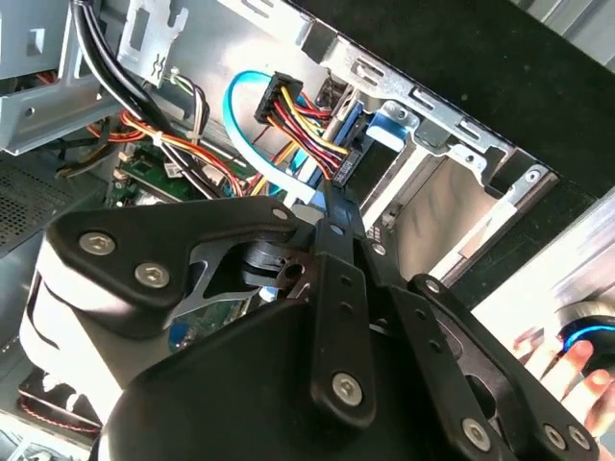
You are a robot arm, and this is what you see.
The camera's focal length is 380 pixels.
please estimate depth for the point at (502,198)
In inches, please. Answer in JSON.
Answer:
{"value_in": 6.2}
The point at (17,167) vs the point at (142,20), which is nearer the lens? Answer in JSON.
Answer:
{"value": "point at (142,20)"}
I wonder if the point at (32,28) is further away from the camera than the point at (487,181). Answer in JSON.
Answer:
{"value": true}
